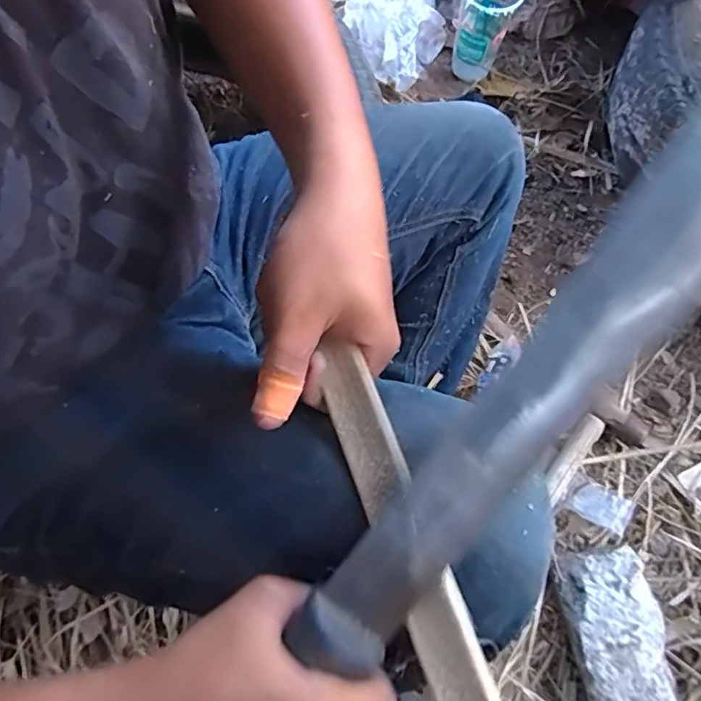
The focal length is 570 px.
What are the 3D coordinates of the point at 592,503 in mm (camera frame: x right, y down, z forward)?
(275, 170, 655)

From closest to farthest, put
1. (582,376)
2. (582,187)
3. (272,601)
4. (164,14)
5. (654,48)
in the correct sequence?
(582,376)
(272,601)
(164,14)
(654,48)
(582,187)

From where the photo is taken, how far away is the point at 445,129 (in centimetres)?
51.2

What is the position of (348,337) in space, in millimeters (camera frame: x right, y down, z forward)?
(-1, -7, 265)

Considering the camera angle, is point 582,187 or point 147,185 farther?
point 582,187

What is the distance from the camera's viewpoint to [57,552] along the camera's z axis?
344 mm

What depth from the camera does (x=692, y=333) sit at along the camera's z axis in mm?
721

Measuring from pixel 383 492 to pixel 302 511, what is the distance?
1.64 inches

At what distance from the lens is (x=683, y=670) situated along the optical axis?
62.0 centimetres

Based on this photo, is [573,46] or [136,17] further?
[573,46]

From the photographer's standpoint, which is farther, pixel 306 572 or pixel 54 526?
pixel 54 526

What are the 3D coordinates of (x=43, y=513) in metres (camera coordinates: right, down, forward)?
(-0.175, 0.092, 0.340)

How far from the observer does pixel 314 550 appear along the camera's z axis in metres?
0.270

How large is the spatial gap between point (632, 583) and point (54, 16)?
25.87 inches

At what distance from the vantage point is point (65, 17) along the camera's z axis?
21.6 cm

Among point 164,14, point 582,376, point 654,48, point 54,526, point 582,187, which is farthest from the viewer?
point 582,187

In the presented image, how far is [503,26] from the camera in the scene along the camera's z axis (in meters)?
0.803

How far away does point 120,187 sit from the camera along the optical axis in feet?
0.952

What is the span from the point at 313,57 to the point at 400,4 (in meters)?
0.635

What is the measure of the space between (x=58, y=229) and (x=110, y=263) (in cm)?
5.6

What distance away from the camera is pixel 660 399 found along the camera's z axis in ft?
2.260

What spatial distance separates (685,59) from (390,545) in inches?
26.04

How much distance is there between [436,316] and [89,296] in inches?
13.18
